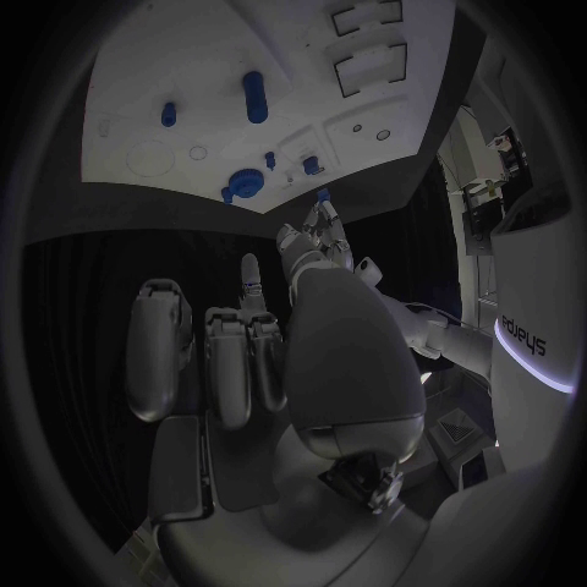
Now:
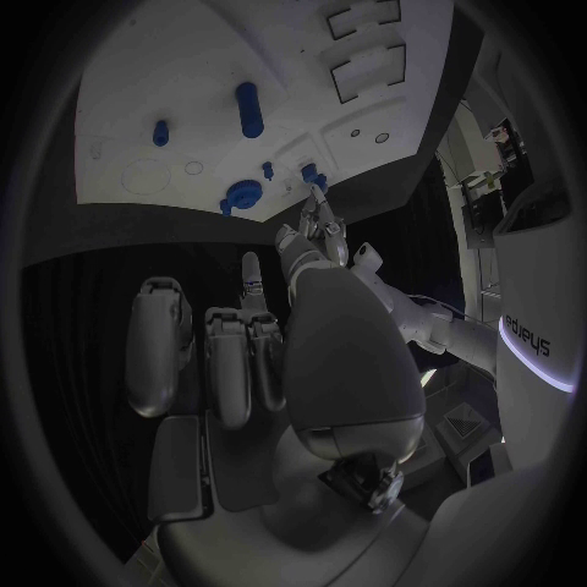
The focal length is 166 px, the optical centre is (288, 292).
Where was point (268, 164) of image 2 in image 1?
[271, 154]
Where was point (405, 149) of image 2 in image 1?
[406, 148]
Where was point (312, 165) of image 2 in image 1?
[314, 158]
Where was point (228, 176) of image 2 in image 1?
[231, 164]
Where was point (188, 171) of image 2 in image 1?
[193, 156]
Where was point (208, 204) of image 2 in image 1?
[210, 191]
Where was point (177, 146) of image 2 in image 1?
[184, 129]
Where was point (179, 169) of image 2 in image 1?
[183, 153]
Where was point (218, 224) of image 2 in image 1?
[219, 213]
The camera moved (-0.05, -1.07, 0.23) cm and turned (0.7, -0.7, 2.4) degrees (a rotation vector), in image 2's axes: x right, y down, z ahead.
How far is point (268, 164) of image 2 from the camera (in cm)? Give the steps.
Match in image 1: (271, 154)
Lens distortion: too large to triangulate
Depth by eye ≈ 20.8 cm
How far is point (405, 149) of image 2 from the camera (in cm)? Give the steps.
Match in image 1: (406, 148)
Lens distortion: too large to triangulate
Depth by eye ≈ 21.0 cm
